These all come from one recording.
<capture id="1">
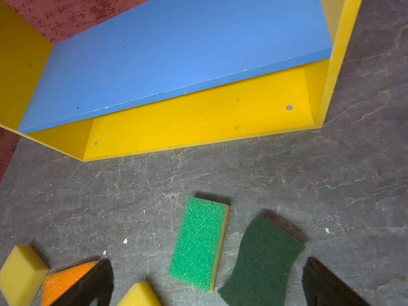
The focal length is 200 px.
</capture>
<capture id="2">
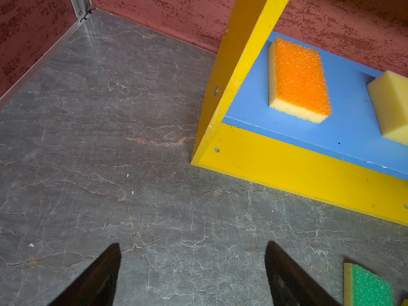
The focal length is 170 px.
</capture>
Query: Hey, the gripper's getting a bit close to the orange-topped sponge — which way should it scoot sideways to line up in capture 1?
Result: Left.
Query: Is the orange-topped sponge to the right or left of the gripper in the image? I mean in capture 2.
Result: Right.
